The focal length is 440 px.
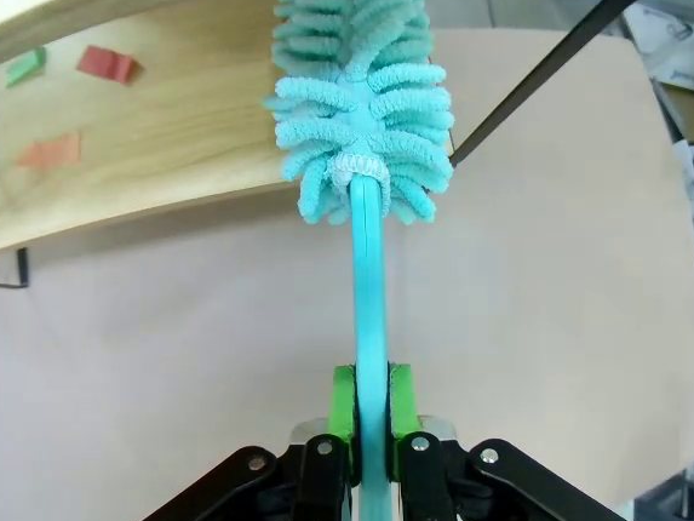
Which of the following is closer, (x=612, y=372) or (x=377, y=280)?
(x=377, y=280)

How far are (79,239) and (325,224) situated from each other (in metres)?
0.250

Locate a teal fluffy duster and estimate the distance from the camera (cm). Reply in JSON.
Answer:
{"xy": [359, 101], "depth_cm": 13.0}

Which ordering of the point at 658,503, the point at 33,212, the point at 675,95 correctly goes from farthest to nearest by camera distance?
the point at 675,95, the point at 658,503, the point at 33,212

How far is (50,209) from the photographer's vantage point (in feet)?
0.754

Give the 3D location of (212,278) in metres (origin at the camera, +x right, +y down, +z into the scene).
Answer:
(-0.125, 0.016, 0.396)

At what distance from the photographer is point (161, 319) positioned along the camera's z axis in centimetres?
38.6

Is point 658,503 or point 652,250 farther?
point 658,503

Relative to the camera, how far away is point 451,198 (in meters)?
0.426

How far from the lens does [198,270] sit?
39.5cm

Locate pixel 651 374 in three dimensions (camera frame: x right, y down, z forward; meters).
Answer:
(0.368, 0.139, 0.431)

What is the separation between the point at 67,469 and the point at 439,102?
477 millimetres

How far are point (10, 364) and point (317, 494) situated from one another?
45.1cm

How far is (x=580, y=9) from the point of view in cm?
149.8

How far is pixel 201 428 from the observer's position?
1.243 ft

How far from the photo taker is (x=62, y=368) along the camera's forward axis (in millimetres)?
370

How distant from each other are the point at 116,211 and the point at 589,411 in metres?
0.486

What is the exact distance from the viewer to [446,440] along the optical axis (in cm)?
10.8
